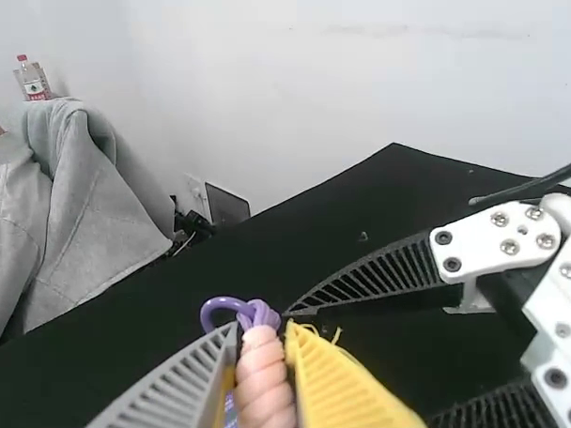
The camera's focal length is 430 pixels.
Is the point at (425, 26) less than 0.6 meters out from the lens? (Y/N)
N
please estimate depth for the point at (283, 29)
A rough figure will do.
1.00 meters
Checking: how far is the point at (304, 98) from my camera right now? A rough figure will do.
1.07 meters
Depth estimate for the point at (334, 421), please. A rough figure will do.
0.08 meters
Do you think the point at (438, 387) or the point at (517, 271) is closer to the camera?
the point at (517, 271)
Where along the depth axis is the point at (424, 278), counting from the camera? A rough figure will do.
0.17 meters
